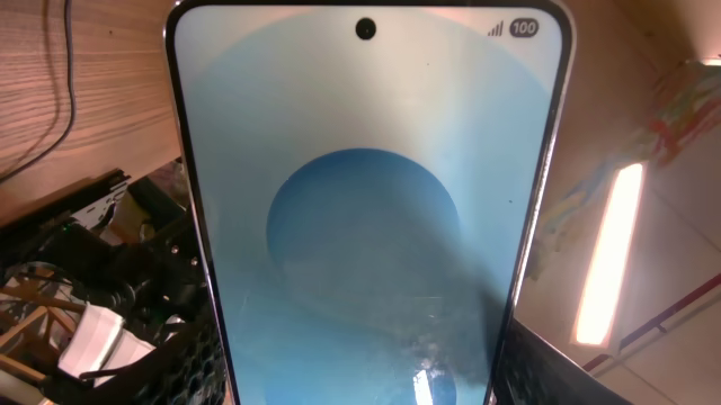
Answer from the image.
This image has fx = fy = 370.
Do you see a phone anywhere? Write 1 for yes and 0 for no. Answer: 1
